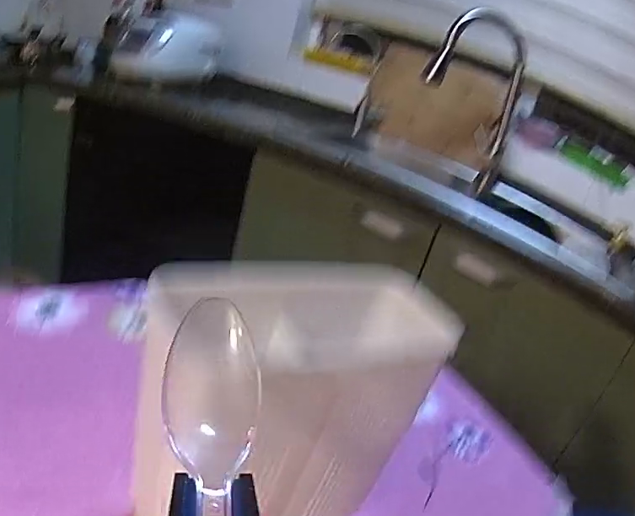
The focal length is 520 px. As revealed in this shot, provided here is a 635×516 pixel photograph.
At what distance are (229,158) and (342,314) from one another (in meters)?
0.874

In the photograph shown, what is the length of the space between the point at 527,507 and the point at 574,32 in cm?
132.9

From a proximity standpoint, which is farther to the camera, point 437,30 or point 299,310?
point 437,30

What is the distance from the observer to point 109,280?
1377 mm

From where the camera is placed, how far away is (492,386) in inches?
35.70

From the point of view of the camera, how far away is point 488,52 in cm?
135.3

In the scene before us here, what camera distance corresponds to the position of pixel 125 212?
4.179ft

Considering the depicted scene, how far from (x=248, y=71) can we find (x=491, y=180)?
86.6 cm

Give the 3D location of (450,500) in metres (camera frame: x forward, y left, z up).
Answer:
(0.357, -0.109, -0.177)

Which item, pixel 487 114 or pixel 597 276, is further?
pixel 487 114

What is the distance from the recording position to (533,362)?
86.0cm

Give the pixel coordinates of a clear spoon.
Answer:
(212, 375)

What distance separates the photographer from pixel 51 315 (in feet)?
1.363

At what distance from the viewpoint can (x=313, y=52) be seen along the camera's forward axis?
5.079ft

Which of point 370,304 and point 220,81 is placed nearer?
point 370,304

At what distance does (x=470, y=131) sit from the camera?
1334 millimetres

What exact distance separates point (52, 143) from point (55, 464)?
1.319 meters

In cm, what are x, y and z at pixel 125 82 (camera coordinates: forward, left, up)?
(133.7, 50.8, 51.5)
